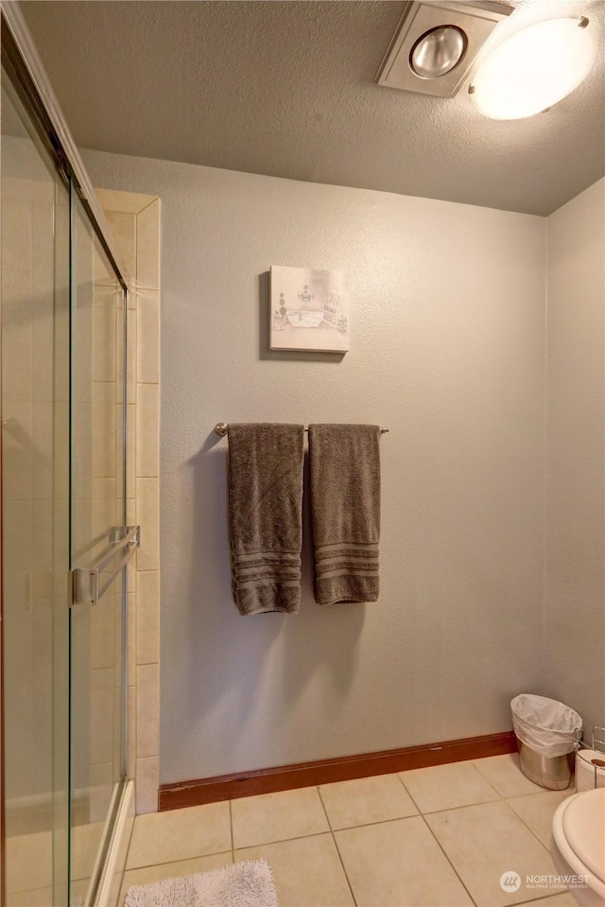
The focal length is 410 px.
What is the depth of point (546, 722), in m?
1.534
